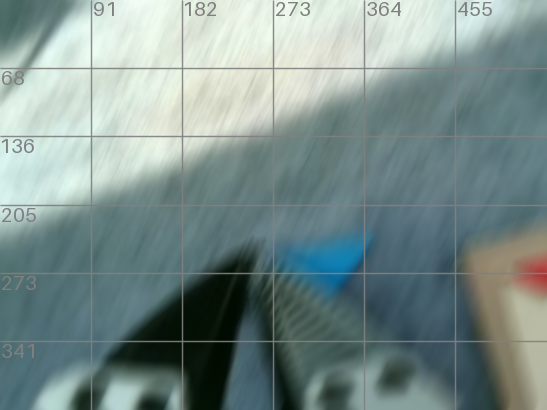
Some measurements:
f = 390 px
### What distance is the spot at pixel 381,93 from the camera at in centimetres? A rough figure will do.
13

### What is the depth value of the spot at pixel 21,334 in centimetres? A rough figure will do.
16

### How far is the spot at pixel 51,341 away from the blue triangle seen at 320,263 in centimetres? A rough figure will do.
12

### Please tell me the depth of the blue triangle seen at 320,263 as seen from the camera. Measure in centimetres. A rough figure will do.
13

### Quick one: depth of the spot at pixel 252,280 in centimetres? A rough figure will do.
12

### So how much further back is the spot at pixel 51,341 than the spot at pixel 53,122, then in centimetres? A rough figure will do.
2

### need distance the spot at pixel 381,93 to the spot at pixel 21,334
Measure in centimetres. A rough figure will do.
17

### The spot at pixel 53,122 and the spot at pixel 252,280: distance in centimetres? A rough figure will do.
9

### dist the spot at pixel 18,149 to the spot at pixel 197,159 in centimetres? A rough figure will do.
7

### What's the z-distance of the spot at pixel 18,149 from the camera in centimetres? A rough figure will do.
14

